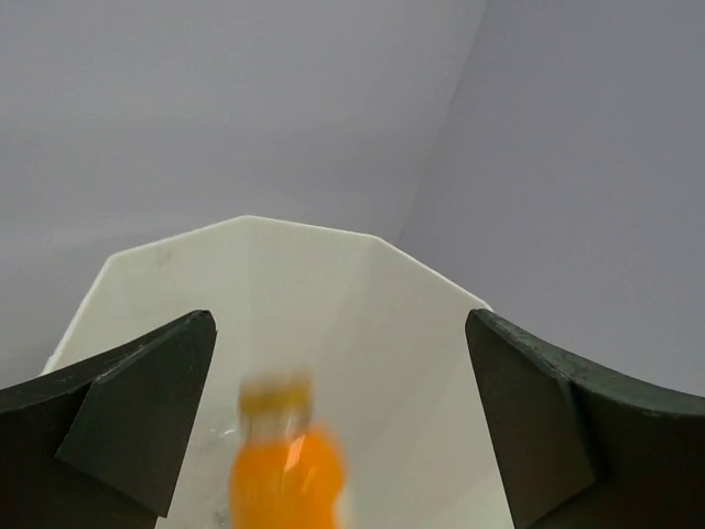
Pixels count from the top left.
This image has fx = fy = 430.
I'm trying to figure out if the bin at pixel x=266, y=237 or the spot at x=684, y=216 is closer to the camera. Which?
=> bin at pixel x=266, y=237
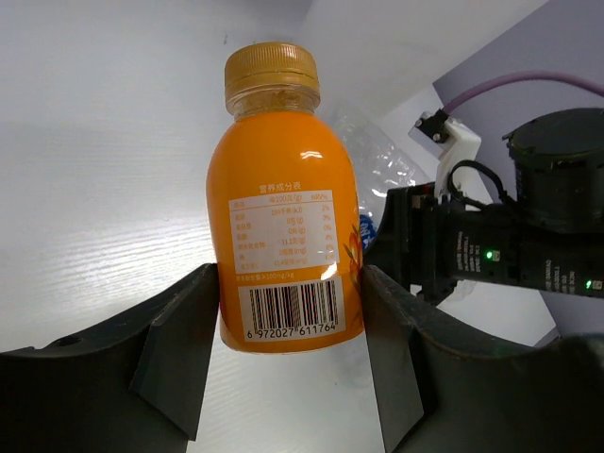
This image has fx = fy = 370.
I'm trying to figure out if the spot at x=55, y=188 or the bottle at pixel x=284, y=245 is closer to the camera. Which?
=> bottle at pixel x=284, y=245
